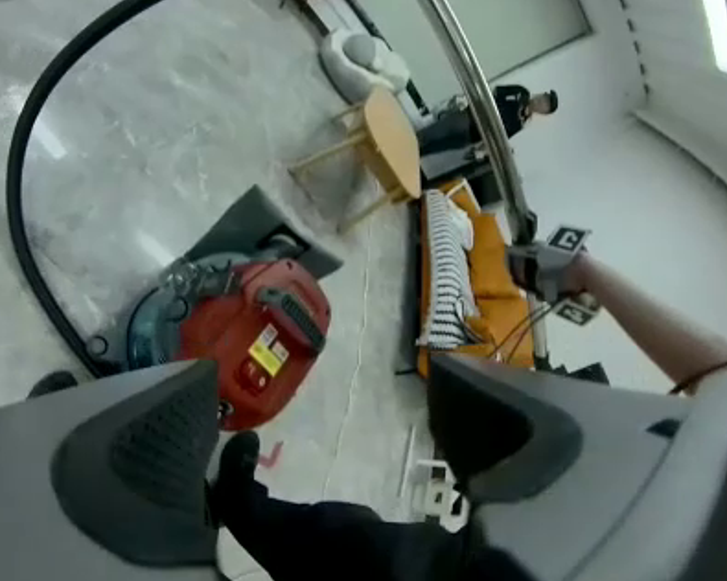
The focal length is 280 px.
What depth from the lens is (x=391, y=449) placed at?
1.42 m

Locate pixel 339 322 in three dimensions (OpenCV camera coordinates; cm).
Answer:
(-10.6, 14.8, 128.0)

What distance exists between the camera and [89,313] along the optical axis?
1.531 feet

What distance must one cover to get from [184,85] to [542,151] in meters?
3.37

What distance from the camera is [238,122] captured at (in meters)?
0.97

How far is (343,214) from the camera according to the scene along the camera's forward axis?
1.52 meters

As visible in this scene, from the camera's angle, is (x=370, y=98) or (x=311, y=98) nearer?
(x=370, y=98)

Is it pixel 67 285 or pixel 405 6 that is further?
pixel 405 6

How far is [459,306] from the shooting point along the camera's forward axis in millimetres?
1590

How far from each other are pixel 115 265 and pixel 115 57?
2.476ft

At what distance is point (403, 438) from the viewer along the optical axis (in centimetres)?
154.3

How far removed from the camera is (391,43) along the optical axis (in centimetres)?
221.5

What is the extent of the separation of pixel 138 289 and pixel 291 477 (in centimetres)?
77.3

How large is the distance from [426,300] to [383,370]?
1.648 feet

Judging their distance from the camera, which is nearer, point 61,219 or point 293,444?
point 61,219

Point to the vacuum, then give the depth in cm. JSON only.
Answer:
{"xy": [247, 328], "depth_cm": 38.3}

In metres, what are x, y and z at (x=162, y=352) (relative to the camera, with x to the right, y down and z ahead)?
(-0.282, 0.102, 0.344)

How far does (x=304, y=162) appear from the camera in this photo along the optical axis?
116.3cm
